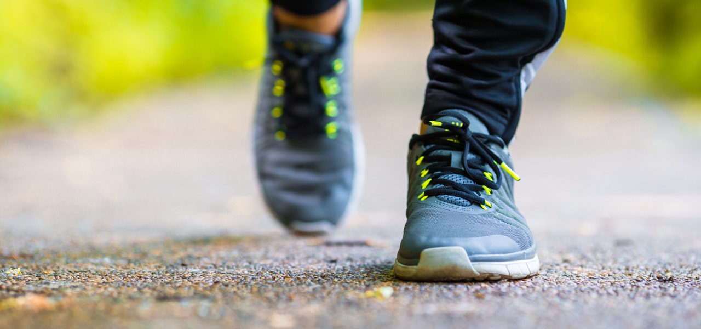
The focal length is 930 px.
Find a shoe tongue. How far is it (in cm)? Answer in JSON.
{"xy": [458, 154], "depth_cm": 74.4}
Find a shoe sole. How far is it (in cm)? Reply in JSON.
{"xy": [463, 268], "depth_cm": 68.0}
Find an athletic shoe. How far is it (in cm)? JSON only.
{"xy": [463, 207], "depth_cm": 72.1}
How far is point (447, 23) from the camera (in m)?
0.762
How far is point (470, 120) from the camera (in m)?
0.746
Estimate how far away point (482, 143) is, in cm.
74.8
